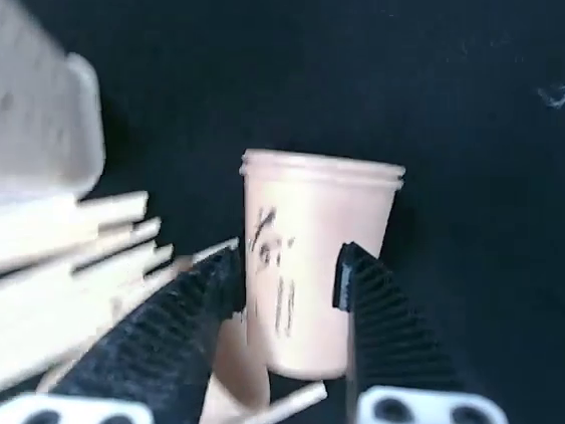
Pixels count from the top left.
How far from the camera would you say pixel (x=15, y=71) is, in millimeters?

159 mm.

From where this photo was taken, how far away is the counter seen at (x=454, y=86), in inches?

10.0 in.

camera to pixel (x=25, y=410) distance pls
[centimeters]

7.4 cm.

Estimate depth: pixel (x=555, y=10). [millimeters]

260 mm.

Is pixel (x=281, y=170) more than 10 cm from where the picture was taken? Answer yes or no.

Yes.

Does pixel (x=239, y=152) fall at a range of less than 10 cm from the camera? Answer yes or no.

No.

